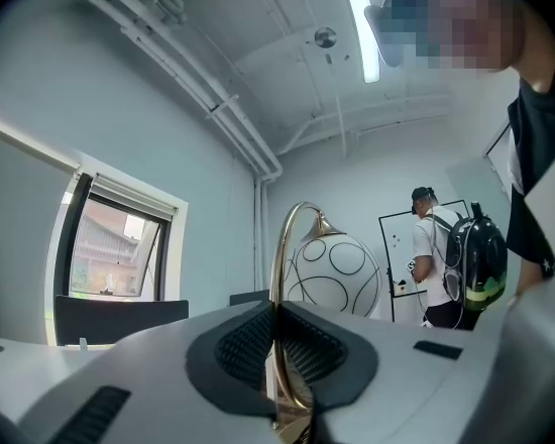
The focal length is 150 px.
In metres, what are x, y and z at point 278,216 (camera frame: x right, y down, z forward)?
(0.008, -0.086, 2.341)

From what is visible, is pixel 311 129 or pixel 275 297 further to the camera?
pixel 311 129

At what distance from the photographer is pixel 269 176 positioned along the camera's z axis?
227.6 centimetres

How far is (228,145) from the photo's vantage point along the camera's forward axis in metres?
1.815

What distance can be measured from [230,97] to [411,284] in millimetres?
2571

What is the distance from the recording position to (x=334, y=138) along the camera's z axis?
241.9cm

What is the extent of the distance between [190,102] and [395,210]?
277.0cm

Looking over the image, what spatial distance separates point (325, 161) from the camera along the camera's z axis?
2339 millimetres

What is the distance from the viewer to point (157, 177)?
912 mm

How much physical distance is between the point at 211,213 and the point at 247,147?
0.984 meters

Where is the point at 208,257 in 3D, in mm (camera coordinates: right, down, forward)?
(-608, 314, 1244)

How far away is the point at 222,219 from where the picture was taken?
1516 mm

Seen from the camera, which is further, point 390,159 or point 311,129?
point 311,129

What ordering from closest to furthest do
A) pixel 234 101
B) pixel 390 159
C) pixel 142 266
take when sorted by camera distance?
pixel 142 266
pixel 234 101
pixel 390 159

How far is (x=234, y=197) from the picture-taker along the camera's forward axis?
5.844 ft

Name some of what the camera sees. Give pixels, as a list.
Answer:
- backpack [456,256]
- shade [335,271]
- brass stem [278,271]

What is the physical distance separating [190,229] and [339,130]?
2.500 m

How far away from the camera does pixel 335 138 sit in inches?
94.87
